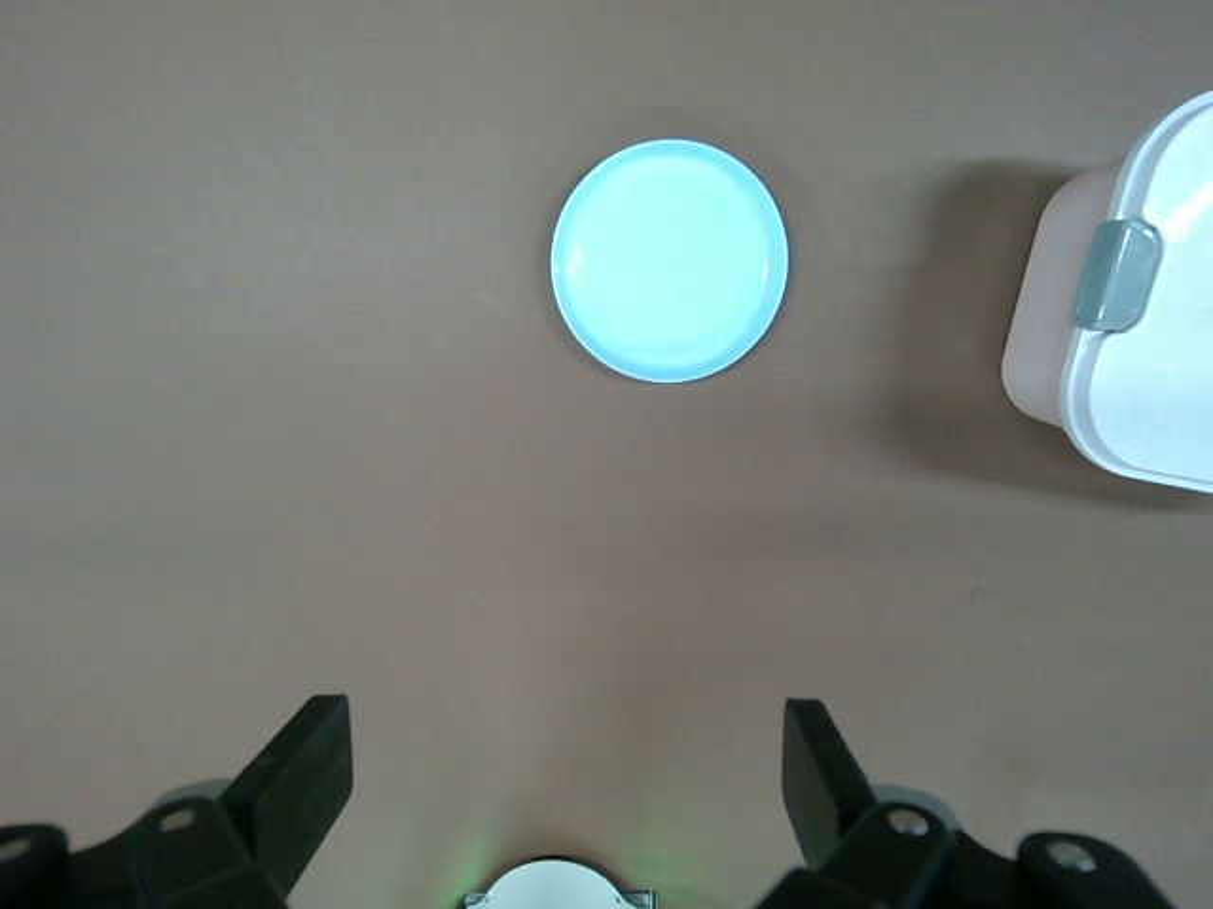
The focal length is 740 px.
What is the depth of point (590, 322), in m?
0.597
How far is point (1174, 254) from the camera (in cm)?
44.0
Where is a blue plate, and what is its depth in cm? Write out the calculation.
Pixel: (671, 237)
Opposite edges: (669, 141), (669, 381)
Apparent size = 381 - 141 = 240 px
True size: about 18.5 cm
Depth = focal length * true size / apparent size = 740 * 18.5 / 240 = 57.0 cm
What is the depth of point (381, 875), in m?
0.713
